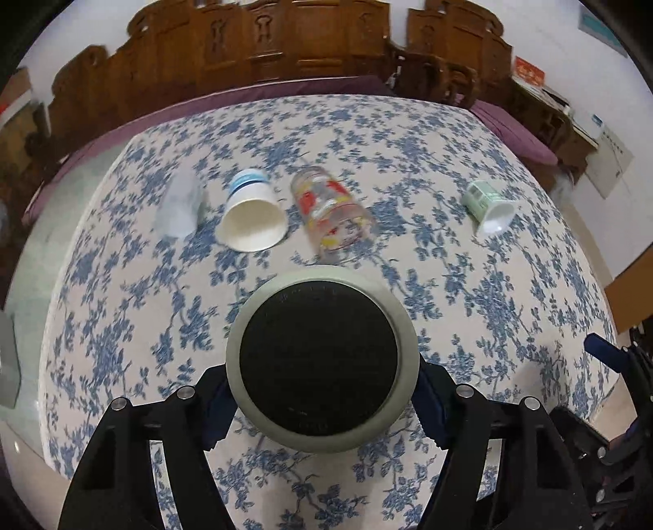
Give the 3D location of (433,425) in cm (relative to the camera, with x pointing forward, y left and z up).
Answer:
(7.4, -3.9, -5.4)

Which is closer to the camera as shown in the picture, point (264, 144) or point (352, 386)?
point (352, 386)

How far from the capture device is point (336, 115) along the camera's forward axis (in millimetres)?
453

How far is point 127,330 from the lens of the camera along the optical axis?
220 mm

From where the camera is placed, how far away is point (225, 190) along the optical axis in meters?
0.327

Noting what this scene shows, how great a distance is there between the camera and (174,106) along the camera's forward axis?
2.751ft

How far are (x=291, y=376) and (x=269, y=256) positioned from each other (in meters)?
0.199

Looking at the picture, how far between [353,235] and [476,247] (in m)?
0.166

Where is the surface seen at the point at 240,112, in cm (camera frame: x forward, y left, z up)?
(47.6, 20.3, 39.1)

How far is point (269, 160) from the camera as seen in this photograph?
36.4cm

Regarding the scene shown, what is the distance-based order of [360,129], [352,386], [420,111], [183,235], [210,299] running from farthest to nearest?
[420,111] → [360,129] → [183,235] → [210,299] → [352,386]

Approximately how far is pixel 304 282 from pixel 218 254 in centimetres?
20.8

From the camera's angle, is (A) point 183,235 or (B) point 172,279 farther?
(A) point 183,235

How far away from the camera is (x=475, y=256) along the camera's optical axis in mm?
279

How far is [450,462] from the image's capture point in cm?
4.7

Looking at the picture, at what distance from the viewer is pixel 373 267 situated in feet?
0.877

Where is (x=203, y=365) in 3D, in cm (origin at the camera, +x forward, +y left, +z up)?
(20.9, 11.8, -8.5)

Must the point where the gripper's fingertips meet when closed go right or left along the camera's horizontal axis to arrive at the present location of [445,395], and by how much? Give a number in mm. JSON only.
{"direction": "right", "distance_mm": 44}

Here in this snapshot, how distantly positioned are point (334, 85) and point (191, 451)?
117.6cm

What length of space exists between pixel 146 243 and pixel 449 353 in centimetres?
39.6

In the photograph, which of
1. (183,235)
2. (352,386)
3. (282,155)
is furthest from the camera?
(282,155)

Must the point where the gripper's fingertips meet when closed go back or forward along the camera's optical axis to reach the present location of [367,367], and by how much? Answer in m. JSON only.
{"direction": "back", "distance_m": 0.043}

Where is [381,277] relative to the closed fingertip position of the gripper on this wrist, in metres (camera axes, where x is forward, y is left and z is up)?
(0.131, -0.059, 0.035)

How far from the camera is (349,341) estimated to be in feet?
0.303

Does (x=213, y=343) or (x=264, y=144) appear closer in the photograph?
(x=213, y=343)

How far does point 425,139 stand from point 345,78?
819 millimetres

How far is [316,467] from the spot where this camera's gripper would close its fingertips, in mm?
133
